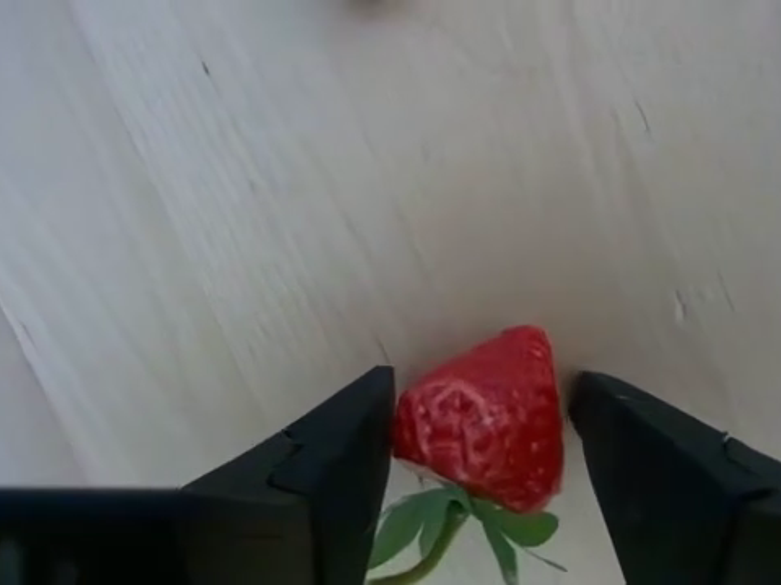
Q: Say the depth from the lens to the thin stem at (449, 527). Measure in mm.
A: 113 millimetres
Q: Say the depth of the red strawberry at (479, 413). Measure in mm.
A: 88 millimetres
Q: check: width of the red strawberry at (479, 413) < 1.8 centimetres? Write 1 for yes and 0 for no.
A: 0
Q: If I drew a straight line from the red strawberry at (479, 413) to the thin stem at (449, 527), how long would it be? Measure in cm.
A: 3.9 centimetres
